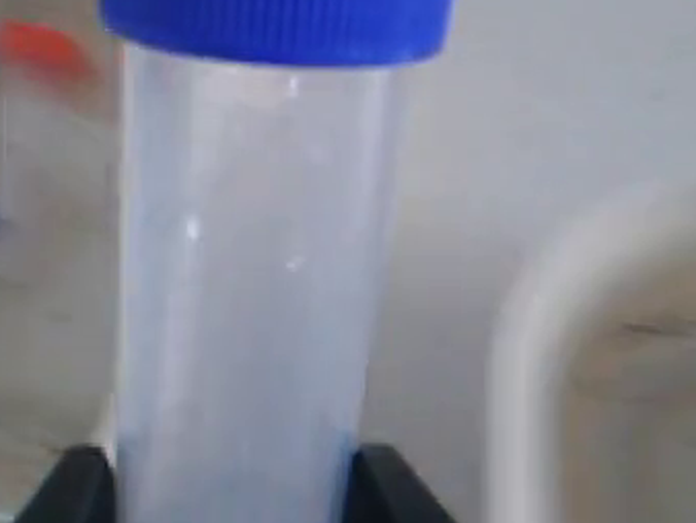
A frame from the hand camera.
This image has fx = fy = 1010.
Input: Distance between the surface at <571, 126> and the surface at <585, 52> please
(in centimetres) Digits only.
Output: 2.9
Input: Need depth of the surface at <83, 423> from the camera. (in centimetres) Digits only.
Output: 38.9
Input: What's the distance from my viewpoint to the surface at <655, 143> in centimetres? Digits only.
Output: 36.8
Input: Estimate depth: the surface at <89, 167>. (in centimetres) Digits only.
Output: 40.9
